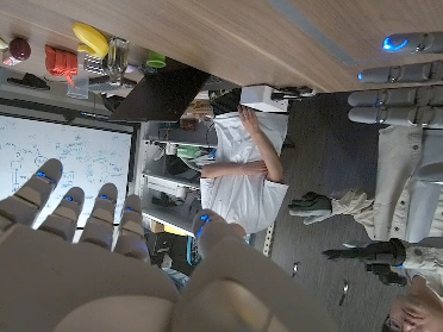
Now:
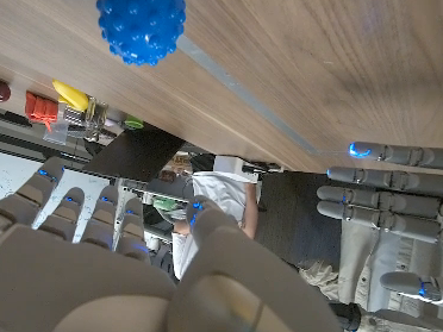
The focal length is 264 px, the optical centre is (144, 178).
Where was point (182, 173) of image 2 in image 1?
[204, 118]
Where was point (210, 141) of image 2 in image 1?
[236, 69]
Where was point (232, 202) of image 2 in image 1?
[257, 143]
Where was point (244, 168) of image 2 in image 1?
[273, 95]
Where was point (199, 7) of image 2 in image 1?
out of view
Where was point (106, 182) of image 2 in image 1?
[128, 137]
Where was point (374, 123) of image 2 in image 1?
[423, 11]
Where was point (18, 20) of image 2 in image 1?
out of view
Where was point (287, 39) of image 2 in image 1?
out of view
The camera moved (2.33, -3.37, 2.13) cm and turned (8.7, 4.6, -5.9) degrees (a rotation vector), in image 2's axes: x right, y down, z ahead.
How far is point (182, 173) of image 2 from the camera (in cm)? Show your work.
Same point in image 1: (204, 118)
Lens distortion: small
With the camera's turn undone = (204, 118) rotated by (-8.7, -4.6, 5.9) degrees = (185, 165)
Parallax in y = 165 - 173 = -8 px, too small to triangulate
Depth ≈ 208.4 cm
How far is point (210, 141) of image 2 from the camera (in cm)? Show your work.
Same point in image 1: (236, 69)
Lens distortion: small, but non-square pixels can throw off triangulation
Depth ≈ 62.2 cm
